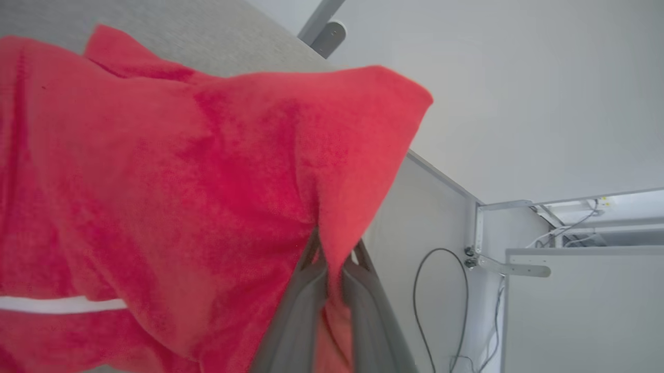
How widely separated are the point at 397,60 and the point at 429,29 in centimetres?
9.9

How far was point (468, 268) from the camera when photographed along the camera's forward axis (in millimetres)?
954

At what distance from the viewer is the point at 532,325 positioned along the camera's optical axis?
0.81 m

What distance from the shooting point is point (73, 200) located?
13.1 centimetres

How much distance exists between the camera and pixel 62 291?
132 millimetres

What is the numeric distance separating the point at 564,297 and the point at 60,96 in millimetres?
1169

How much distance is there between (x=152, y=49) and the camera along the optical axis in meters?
0.20

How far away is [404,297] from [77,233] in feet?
2.59

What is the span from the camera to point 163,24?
207 millimetres

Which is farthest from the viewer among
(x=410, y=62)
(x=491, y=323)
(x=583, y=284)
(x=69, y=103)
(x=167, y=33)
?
(x=491, y=323)

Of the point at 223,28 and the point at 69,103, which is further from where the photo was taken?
the point at 223,28

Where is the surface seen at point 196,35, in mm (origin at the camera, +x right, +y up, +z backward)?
(-119, 137, -224)

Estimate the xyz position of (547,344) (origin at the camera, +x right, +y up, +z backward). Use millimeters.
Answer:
(677, -488, -770)

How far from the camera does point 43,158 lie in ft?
0.43

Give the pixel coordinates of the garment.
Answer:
(181,181)

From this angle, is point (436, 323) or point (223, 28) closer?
point (223, 28)

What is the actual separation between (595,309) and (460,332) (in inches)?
15.53

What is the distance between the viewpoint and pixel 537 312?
0.82 m
